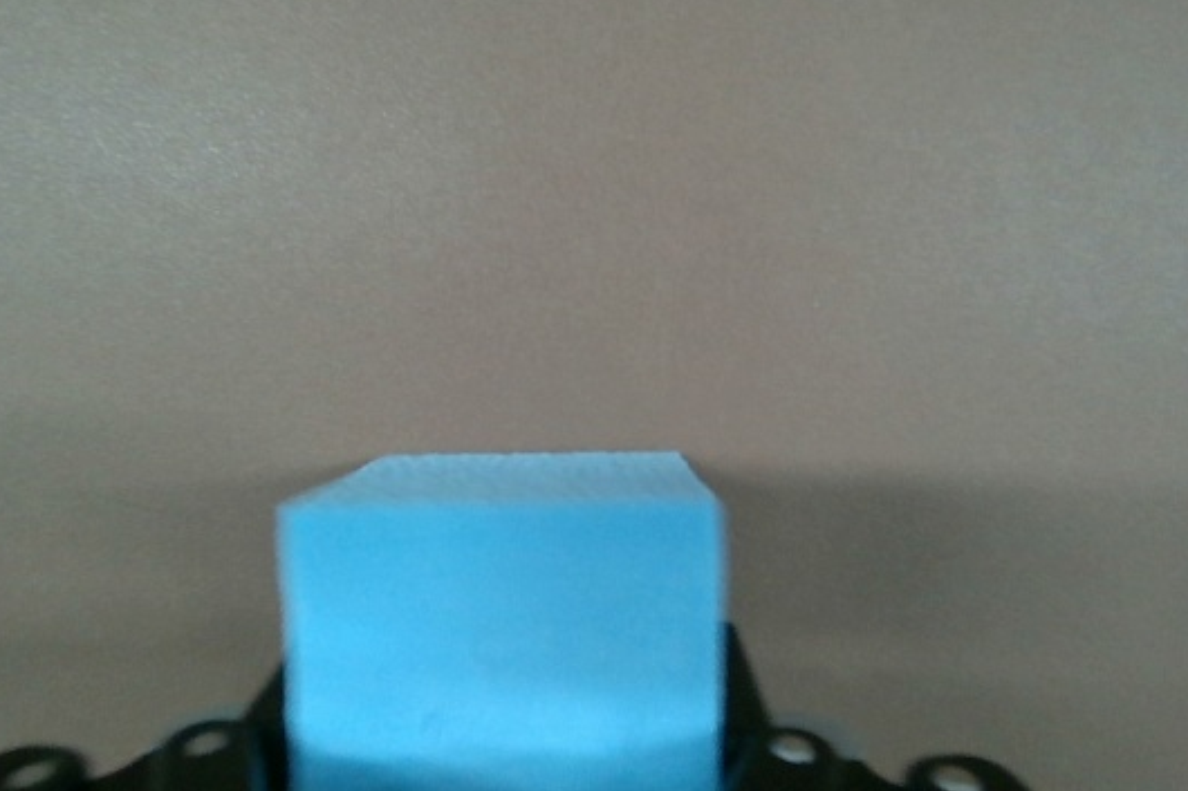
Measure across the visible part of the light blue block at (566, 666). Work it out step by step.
Actual size ~ 6.0 cm
Endpoints: (288, 666), (722, 666)
Size in the image = 722 - 288 = 434 px
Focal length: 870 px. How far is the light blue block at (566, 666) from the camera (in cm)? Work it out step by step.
Distance = focal length * actual size / size in the image = 870 * 6.0 / 434 = 12.0 cm
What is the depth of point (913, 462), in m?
0.177
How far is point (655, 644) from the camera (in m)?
0.120
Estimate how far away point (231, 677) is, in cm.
16.9
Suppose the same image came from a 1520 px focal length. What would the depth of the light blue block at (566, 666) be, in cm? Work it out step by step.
Distance = focal length * actual size / size in the image = 1520 * 6.0 / 434 = 21.0 cm
